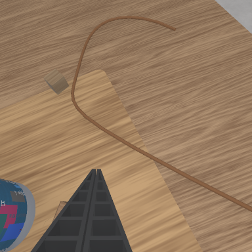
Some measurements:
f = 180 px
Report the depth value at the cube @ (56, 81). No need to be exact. around 210mm
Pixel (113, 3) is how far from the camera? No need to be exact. around 302mm
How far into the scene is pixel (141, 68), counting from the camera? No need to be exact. around 237mm
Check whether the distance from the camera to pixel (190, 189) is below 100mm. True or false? false
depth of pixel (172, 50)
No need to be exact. around 247mm
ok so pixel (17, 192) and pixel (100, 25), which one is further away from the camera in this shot pixel (100, 25)
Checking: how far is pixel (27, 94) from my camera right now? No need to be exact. around 229mm
